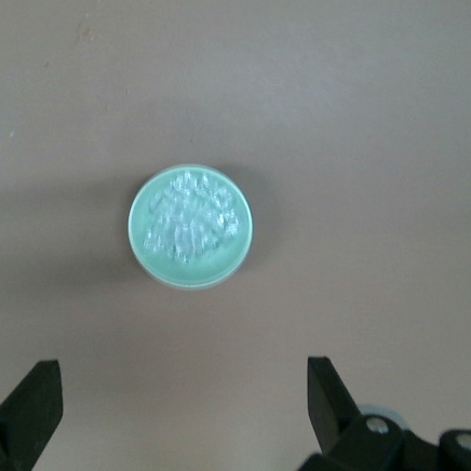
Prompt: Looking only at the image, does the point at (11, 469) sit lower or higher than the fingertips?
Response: Lower.

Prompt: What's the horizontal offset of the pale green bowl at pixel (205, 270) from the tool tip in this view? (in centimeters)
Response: right: 0.7

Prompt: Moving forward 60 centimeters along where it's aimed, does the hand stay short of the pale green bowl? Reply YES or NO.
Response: NO.

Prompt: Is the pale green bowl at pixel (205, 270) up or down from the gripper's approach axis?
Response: down

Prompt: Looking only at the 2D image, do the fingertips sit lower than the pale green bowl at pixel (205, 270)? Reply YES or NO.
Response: YES.

